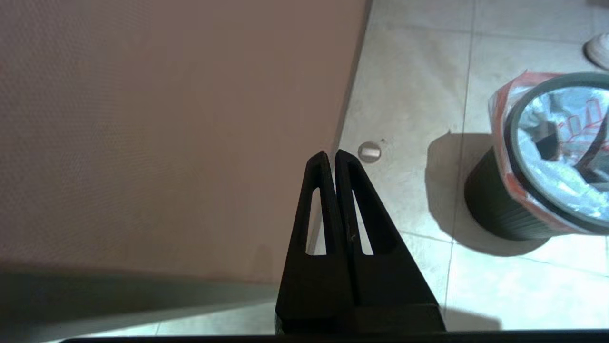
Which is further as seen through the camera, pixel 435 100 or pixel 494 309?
pixel 435 100

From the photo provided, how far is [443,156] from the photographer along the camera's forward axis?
761 mm

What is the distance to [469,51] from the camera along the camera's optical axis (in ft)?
2.974

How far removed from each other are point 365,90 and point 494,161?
0.425 metres

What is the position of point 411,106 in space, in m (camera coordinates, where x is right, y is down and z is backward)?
(0.295, -0.187, -0.843)

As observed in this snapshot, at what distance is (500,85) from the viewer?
2.767 ft

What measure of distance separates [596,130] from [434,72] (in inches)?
17.89

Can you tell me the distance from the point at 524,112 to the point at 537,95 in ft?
0.104

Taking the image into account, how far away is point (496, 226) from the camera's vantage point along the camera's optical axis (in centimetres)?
63.0

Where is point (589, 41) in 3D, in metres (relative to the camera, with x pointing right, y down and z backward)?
(0.800, -0.372, -0.855)

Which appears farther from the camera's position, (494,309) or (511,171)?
(494,309)

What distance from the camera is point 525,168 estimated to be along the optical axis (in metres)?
0.441

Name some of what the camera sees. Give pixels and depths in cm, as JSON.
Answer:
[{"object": "bin", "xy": [490, 204], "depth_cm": 60.0}]

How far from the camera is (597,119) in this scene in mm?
501

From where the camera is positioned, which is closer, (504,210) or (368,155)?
(504,210)

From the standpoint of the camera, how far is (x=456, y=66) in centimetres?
88.9

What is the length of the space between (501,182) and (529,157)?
5.9 cm

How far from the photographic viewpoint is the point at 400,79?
89.1 centimetres
